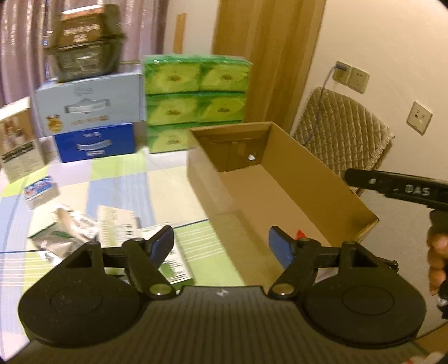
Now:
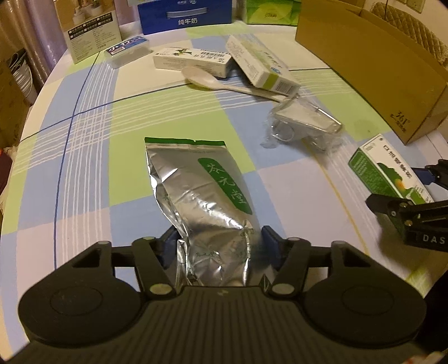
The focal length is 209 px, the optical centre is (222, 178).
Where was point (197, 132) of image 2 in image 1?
hidden
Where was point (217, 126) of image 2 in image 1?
hidden
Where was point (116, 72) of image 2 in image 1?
[31, 214]
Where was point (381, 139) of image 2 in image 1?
hidden
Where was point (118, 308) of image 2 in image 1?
on the gripper
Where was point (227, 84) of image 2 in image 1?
hidden
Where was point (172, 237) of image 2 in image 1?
on the gripper
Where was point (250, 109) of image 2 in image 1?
hidden
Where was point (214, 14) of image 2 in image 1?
[118, 146]
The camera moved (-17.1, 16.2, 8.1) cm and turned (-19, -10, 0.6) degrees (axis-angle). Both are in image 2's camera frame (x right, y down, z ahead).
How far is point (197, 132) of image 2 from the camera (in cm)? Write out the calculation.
Same point in image 1: hidden, so can't triangulate
Estimated depth ≈ 23.3 cm
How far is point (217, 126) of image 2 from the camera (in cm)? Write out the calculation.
Same point in image 1: hidden, so can't triangulate
Estimated depth ≈ 23.8 cm
